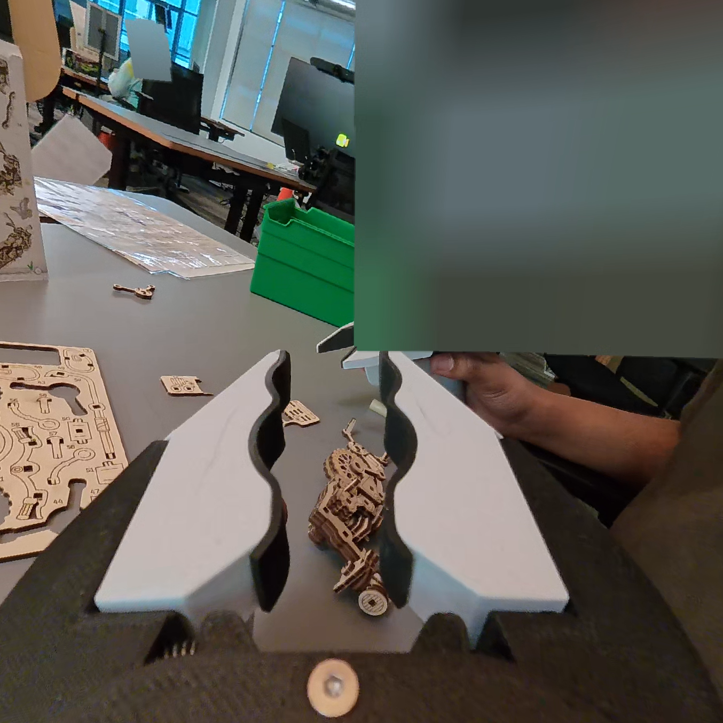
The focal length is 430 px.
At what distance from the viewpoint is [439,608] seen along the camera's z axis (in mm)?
67

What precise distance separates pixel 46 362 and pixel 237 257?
0.416m

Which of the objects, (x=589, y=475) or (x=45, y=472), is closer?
(x=45, y=472)

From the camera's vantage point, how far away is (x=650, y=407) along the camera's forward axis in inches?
79.51

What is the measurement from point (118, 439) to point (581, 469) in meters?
0.391

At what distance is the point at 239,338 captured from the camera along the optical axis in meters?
0.413

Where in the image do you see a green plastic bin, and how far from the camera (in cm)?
[305, 265], 52.3 cm

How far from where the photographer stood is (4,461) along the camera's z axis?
18.7 cm

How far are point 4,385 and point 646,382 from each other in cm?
253.5

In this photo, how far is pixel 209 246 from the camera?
2.114ft

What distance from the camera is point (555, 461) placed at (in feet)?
1.328

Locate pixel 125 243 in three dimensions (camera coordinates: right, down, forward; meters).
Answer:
(-0.279, -0.136, 0.507)

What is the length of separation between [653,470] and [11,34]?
625 mm

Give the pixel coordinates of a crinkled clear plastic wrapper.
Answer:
[139, 229]

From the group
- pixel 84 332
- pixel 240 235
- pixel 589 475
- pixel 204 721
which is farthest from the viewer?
pixel 240 235

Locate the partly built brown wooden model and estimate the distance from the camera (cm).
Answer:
[350,509], 21.2 cm

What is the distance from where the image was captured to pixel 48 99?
3995 millimetres

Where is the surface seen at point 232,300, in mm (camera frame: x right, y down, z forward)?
(-149, -67, 490)

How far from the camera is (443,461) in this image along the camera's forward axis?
8.8cm

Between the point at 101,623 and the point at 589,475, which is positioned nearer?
the point at 101,623
